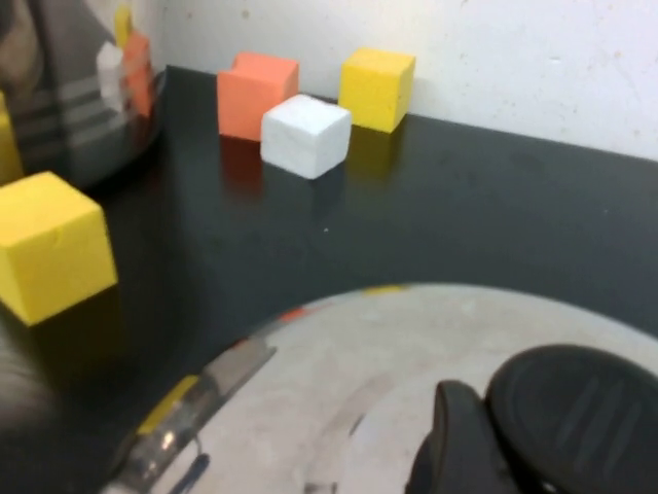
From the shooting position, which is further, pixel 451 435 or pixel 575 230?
pixel 575 230

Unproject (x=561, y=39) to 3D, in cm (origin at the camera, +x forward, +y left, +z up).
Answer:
(34.2, -13.3, 11.8)

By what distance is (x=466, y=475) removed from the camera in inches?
3.26

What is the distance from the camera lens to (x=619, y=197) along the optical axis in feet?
1.092

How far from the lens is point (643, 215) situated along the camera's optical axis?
0.322 meters

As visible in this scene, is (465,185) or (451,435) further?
(465,185)

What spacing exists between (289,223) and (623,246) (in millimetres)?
161

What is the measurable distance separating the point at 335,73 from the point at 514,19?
11.1 cm

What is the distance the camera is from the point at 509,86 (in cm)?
35.8

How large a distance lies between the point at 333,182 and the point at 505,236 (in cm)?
8.8

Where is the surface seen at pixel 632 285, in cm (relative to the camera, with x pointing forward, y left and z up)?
(27.7, -13.8, -1.4)

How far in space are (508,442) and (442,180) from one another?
0.797 feet

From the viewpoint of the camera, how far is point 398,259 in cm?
27.0

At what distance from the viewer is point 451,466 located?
85 millimetres

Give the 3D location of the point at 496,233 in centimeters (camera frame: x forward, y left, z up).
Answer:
(29.4, -8.3, 1.0)

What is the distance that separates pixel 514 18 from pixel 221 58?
0.613 ft

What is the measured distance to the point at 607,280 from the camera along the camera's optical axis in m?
0.278

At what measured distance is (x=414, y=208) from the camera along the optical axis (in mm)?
303

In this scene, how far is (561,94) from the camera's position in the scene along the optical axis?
0.351 metres

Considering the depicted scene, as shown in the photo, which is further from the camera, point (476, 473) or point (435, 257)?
point (435, 257)

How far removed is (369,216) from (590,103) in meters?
0.154
